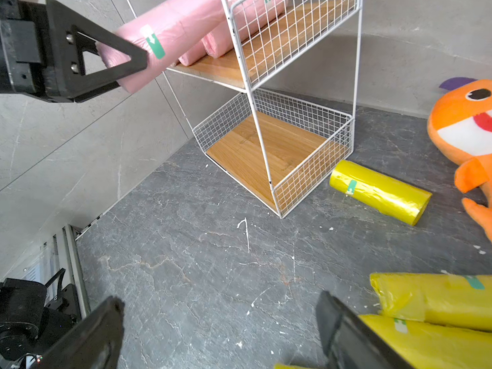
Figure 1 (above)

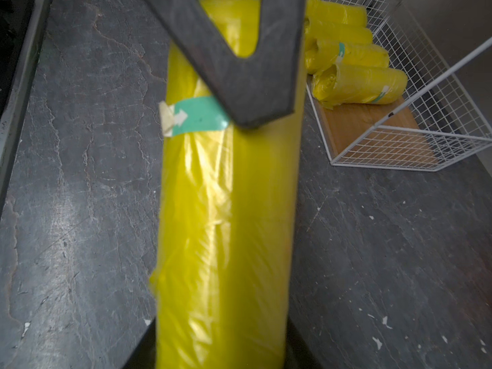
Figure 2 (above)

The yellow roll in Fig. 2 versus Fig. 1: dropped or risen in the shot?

Risen.

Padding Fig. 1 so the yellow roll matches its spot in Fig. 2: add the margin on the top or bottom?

Bottom.

